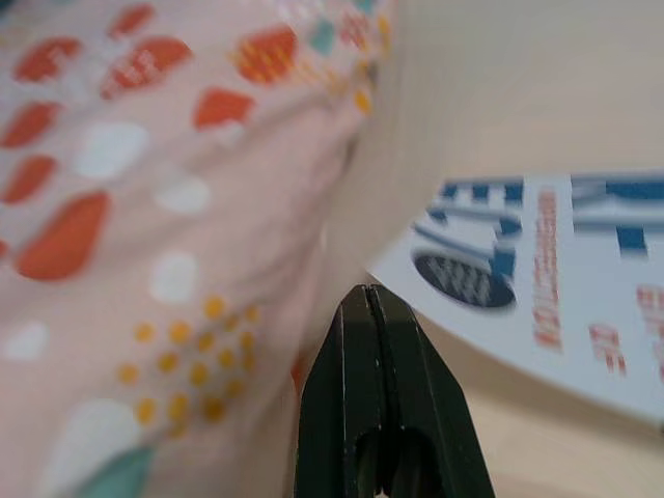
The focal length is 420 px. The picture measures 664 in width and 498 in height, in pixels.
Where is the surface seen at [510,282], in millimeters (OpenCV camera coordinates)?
(77, 17, 181)

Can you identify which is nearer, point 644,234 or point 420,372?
point 420,372

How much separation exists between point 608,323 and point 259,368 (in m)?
0.140

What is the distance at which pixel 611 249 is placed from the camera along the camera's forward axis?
179 millimetres

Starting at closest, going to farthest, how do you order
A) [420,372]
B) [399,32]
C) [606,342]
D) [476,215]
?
1. [420,372]
2. [606,342]
3. [476,215]
4. [399,32]

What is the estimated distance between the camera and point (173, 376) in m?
0.143

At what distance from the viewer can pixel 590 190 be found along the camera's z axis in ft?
0.666

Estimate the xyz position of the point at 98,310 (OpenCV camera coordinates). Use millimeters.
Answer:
(-83, 24, 149)

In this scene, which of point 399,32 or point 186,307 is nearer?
point 186,307

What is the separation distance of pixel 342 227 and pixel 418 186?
0.047 m

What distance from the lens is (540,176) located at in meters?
0.215

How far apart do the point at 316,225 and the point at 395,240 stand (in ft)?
0.143

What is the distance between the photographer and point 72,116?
0.171m

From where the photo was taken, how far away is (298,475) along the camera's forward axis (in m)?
0.060

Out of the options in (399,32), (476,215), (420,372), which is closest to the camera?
(420,372)

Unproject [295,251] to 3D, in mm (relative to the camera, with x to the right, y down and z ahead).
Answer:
(-18, 4, 210)

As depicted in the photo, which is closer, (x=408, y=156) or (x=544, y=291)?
(x=544, y=291)

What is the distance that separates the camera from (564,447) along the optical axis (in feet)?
0.489

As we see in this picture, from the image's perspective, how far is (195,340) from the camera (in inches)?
6.07

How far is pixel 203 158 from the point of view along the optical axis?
190 millimetres

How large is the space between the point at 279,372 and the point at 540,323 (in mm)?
113

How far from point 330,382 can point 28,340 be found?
0.383 ft

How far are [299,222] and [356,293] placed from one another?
121mm
